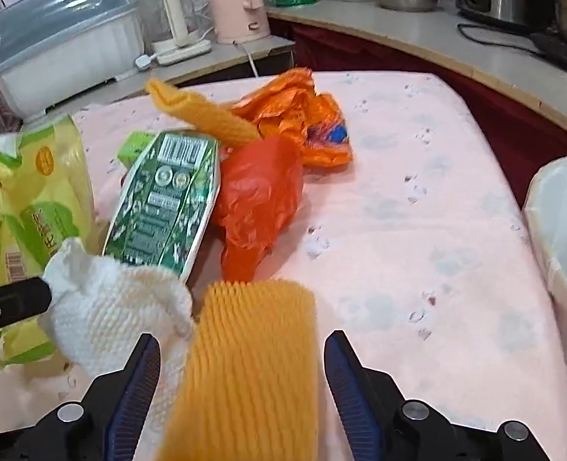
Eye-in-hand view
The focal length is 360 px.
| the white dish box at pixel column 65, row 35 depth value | 61.6 cm |
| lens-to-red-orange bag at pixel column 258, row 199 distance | 22.0 cm |
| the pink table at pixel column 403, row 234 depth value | 25.4 cm |
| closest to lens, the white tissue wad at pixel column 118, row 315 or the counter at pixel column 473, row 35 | The white tissue wad |
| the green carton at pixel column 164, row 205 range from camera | 21.8 cm |
